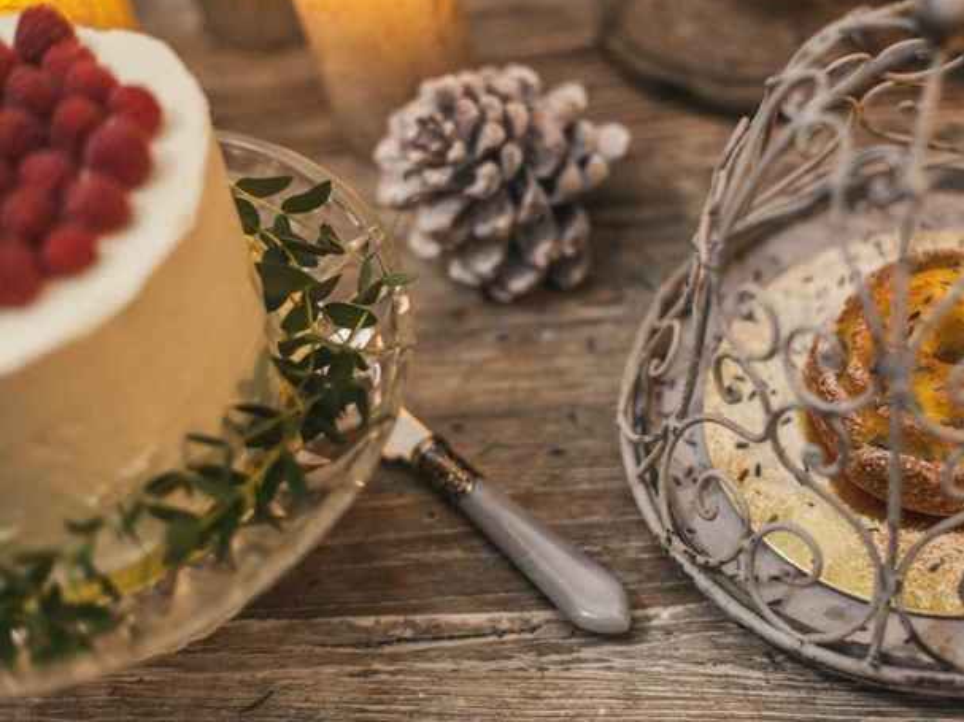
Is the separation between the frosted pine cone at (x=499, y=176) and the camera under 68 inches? yes
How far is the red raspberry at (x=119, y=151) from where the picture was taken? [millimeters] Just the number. 534
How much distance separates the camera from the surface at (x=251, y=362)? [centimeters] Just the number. 58.5
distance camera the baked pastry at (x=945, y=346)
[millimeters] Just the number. 618
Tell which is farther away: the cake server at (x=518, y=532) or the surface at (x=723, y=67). surface at (x=723, y=67)
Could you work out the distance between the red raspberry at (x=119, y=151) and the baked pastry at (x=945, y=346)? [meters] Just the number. 0.265
